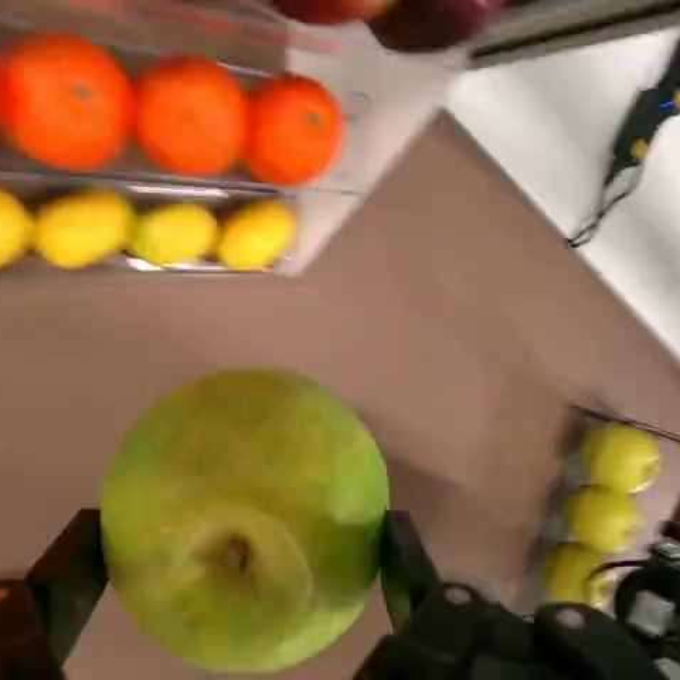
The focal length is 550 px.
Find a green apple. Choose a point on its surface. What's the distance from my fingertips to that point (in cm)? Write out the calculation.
Where the fingertips would meet: pixel (246, 526), depth ≈ 15.6 cm
Green apple: pixel (244, 516), depth ≈ 11.9 cm
Ahead = object depth - fingertip depth = 11.9 - 15.6 = -3.7 cm
Right of the fingertips ≈ 0.1 cm
Down from the fingertips ≈ -1.4 cm
Straight-line distance = √(ahead² + right² + down²) = √((-3.7)² + 0.1² + (-1.4)²) = 4.0 cm
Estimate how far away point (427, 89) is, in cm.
38.1
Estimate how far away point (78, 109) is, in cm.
30.3
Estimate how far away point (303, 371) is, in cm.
62.0
